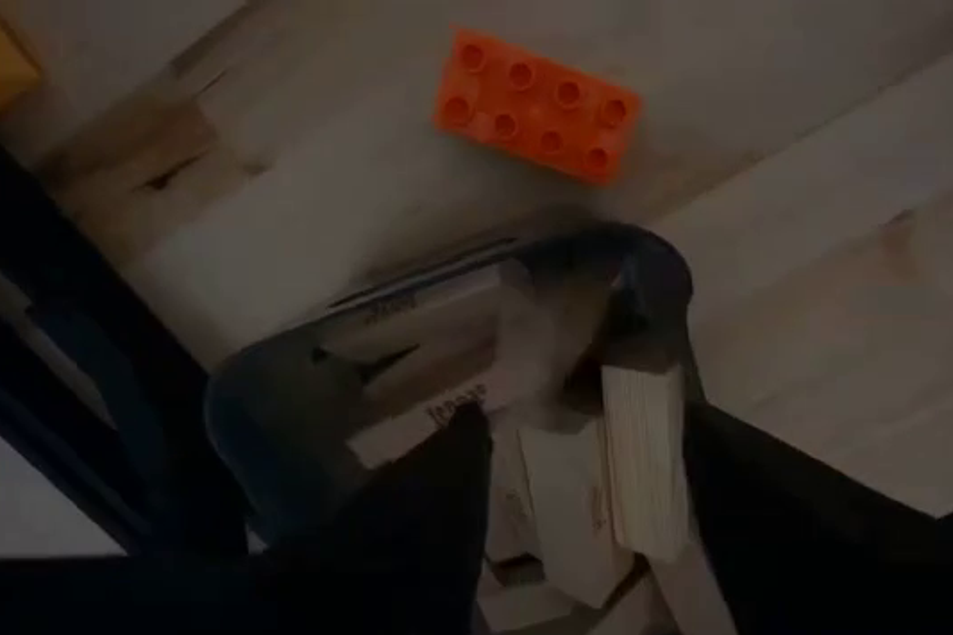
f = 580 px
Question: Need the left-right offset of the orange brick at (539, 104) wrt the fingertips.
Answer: 1.0 centimetres to the left.

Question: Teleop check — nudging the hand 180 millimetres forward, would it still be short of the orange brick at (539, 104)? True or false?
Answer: False.

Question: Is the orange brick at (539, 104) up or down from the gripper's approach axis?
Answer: Up.

